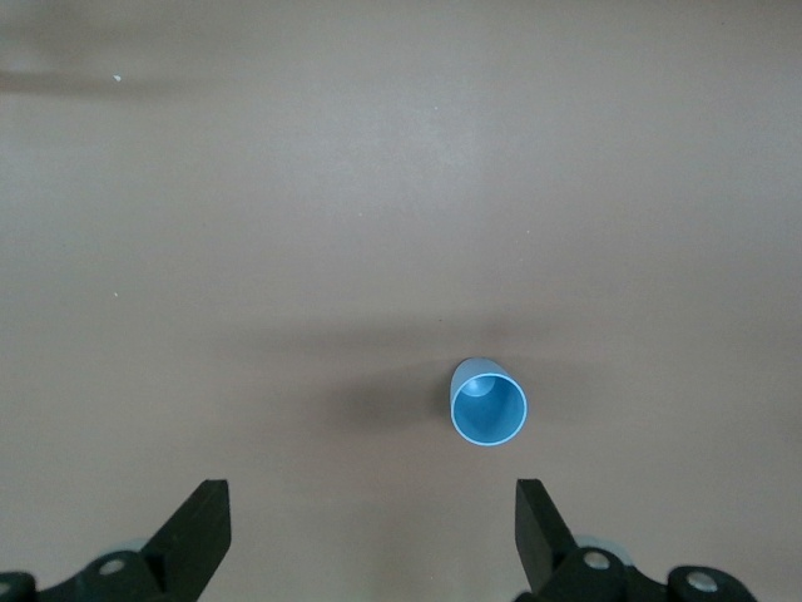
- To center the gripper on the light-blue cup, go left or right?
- The light-blue cup is positioned to the gripper's right.
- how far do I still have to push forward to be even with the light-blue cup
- Along the tool axis, the light-blue cup sits beyond the tool tip by 410 mm.
